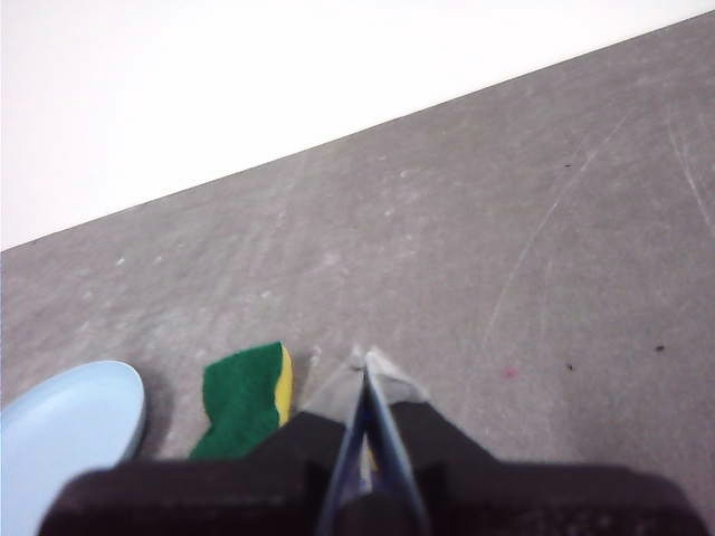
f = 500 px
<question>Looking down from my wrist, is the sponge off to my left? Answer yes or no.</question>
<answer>yes</answer>
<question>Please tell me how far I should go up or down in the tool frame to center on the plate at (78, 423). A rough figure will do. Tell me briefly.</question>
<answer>Move the gripper 22 cm down.</answer>
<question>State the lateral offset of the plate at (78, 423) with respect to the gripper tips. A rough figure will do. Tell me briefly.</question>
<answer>It comes to 26 cm to the left.</answer>
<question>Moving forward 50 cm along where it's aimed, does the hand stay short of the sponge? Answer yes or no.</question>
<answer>no</answer>
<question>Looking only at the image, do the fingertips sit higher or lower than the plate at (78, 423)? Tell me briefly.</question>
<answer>In the image, the fingertips appear higher than the plate at (78, 423).</answer>
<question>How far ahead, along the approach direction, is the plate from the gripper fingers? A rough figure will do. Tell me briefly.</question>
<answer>About 26 cm.</answer>
